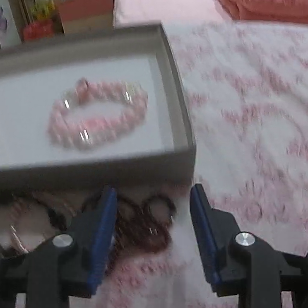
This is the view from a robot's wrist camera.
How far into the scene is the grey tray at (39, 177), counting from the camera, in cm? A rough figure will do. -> Its depth is about 16 centimetres.
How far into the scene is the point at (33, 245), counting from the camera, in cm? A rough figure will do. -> 15 centimetres from the camera.
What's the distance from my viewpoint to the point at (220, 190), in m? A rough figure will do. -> Its depth is about 0.17 metres.
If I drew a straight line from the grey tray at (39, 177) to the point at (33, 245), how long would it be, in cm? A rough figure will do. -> Estimated: 5 centimetres.
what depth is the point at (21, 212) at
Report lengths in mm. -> Around 167 millimetres.
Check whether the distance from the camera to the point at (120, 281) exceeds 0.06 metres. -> Yes.
